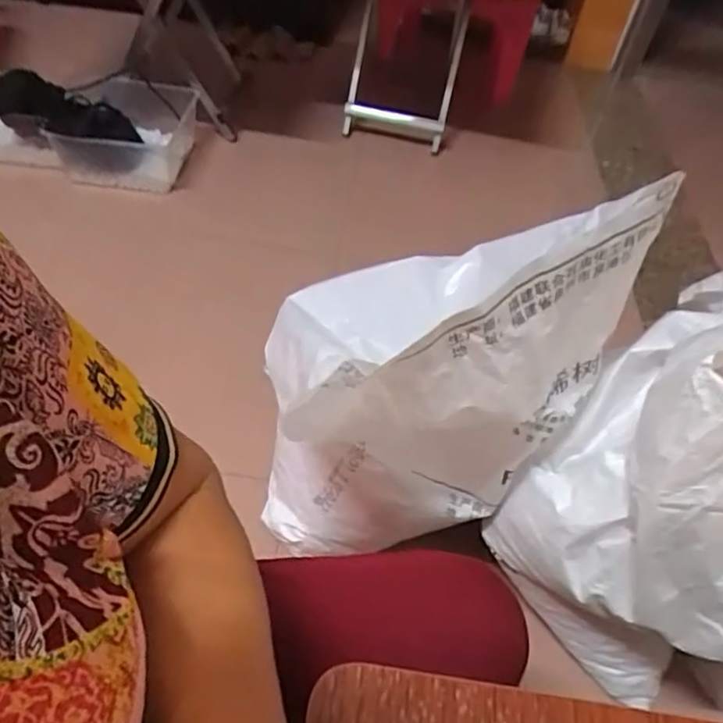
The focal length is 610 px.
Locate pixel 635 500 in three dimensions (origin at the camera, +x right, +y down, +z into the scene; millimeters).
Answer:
(283, 144, 627)

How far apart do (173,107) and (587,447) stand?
4.297 feet

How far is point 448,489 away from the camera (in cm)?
81.0

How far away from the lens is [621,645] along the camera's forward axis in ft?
2.684

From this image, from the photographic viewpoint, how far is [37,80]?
137.9cm

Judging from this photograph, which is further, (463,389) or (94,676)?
(463,389)

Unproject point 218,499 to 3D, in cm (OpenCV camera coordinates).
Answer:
(-8.6, 8.2, 36.3)

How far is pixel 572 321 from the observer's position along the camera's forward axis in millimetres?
639

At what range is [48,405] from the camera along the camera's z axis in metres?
0.241

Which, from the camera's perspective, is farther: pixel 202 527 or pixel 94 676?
pixel 202 527

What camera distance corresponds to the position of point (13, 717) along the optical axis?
0.645ft

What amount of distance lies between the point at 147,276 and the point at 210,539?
4.451 feet

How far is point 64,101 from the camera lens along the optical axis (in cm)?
138.6

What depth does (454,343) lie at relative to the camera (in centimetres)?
56.2

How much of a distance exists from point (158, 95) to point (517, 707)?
155.6 centimetres

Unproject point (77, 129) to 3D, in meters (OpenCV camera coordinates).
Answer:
(-0.667, -0.544, 1.429)

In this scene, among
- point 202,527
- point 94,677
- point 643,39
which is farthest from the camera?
point 643,39

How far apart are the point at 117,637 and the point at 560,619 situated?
2.451ft

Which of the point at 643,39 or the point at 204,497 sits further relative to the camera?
the point at 643,39

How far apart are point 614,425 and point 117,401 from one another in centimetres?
62.5

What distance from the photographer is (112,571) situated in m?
0.265

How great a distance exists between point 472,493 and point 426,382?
0.961 feet

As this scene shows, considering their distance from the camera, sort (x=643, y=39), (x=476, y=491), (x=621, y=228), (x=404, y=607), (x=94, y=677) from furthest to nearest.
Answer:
(x=643, y=39) → (x=476, y=491) → (x=621, y=228) → (x=404, y=607) → (x=94, y=677)
